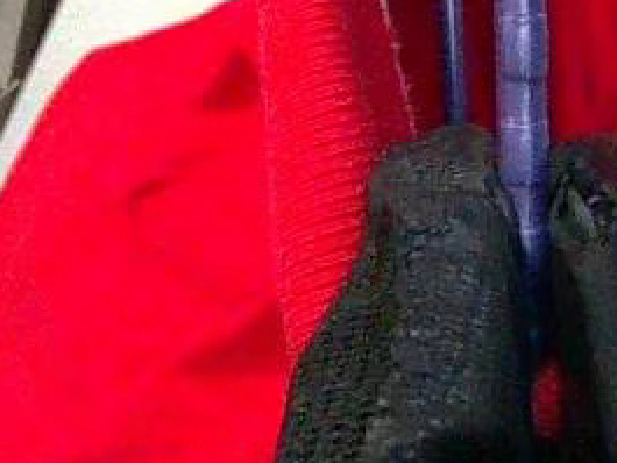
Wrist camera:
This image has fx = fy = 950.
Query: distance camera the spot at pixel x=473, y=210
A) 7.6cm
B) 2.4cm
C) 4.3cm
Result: A
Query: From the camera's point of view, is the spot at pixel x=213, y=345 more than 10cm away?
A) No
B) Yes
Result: B
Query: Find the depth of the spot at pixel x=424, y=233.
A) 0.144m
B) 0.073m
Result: B
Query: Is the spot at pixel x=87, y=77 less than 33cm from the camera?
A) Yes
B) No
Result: B
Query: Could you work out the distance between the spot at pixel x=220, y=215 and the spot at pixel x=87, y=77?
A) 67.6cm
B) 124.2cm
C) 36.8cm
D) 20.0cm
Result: D
